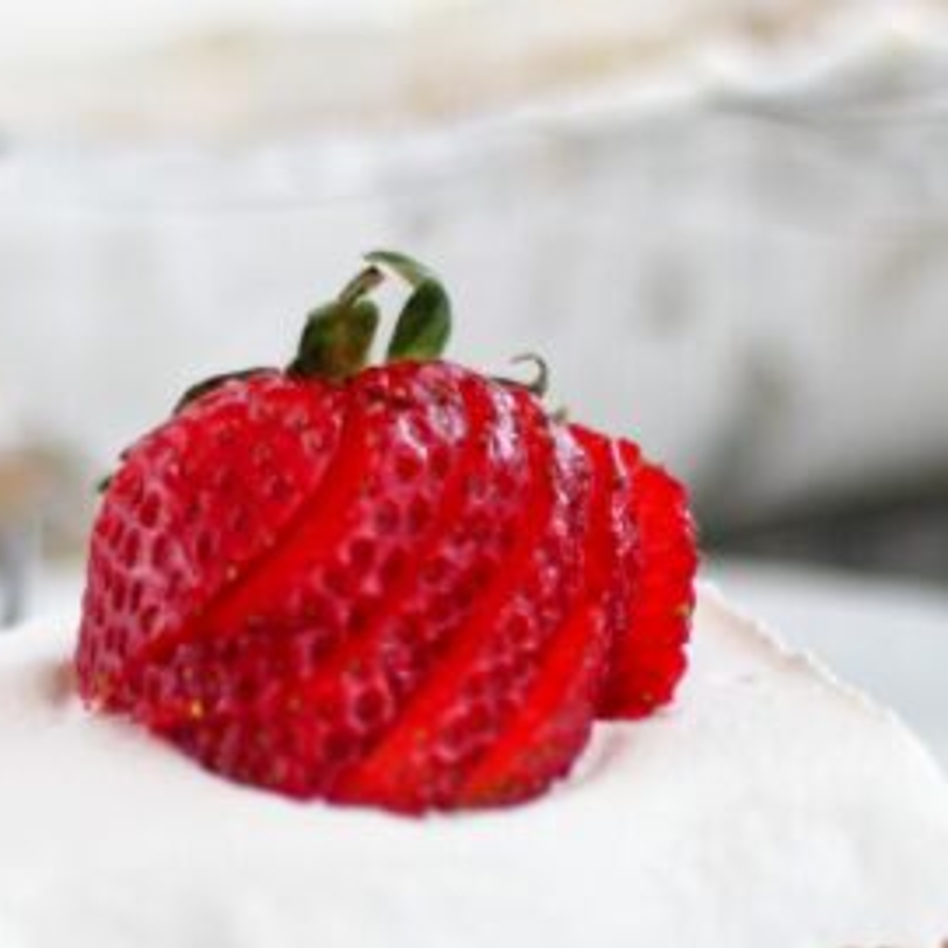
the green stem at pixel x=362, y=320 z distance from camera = 35 cm
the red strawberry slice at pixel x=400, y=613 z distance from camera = 34 cm
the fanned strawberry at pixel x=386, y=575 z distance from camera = 34 cm
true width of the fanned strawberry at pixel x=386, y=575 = 4 cm
